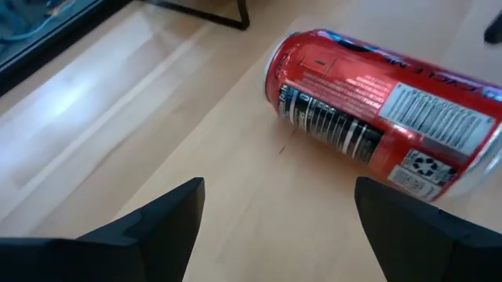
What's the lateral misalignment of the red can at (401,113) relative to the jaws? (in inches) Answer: 2.4 in to the right or so.
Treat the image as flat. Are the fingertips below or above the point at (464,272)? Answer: In the image, the fingertips are above the point at (464,272).
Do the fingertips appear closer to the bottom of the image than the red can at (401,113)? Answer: Yes.
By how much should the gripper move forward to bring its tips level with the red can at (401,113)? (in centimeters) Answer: 2.2 cm along the approach axis.
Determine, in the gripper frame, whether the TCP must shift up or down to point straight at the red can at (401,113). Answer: The gripper should go up.
